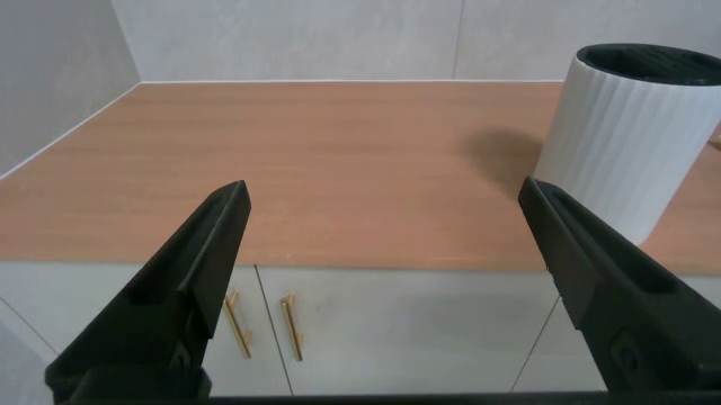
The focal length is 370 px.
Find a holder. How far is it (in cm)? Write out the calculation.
Location: (631, 124)
Edge pixels: (565, 81), (693, 161)
Apparent size = sqrt((693 - 565)^2 + (161 - 81)^2) = 151 px
Physical size: about 14.5 cm
Distance from the camera = focal length * physical size / apparent size = 370 * 14.5 / 151 = 35.5 cm
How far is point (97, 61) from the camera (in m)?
0.746
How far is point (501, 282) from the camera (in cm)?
45.0
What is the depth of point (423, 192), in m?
0.511
